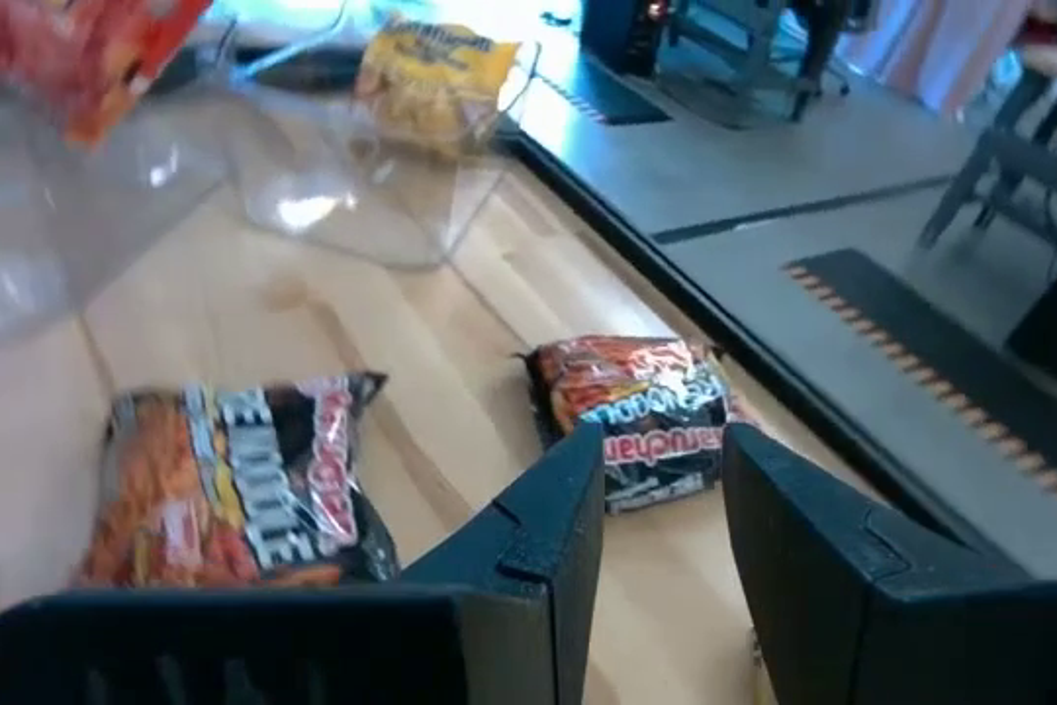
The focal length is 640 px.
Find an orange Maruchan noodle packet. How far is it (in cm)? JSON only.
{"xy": [83, 49], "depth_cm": 31.8}
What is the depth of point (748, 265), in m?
2.232
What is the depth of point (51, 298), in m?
0.348
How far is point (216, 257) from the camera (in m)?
0.406
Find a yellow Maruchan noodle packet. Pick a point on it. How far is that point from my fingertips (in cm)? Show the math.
Where the fingertips would meet: at (678, 463), depth ≈ 10.9 cm
Yellow Maruchan noodle packet: at (435, 67), depth ≈ 52.7 cm
Ahead = object depth − fingertip depth = 52.7 − 10.9 = 41.8 cm
Right of the fingertips ≈ -15.9 cm
Down from the fingertips ≈ -25.4 cm
Total distance = √(ahead² + right² + down²) = √(41.8² + (-15.9)² + (-25.4)²) = 51.4 cm
